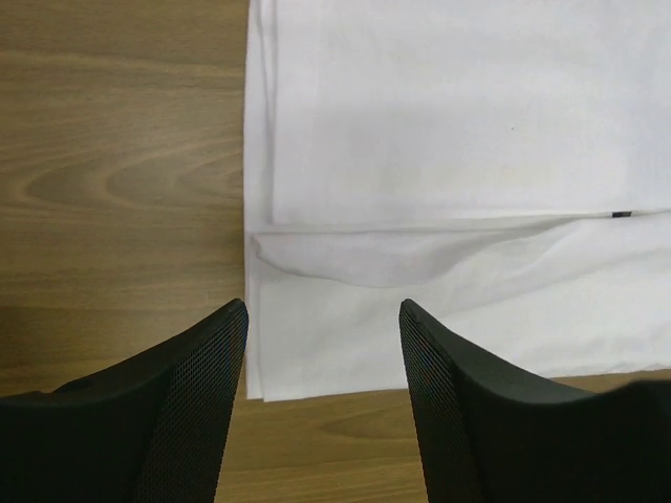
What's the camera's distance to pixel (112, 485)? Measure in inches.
Its depth is about 2.5 in.

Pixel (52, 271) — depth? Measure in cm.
20.1 cm from the camera.

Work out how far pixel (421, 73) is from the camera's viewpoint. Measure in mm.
I'd estimate 198 mm.

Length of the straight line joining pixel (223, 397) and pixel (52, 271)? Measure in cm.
14.2 cm or so.

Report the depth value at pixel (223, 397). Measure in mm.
Roughly 115 mm from the viewpoint.

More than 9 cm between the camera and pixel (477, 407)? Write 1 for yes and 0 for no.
0

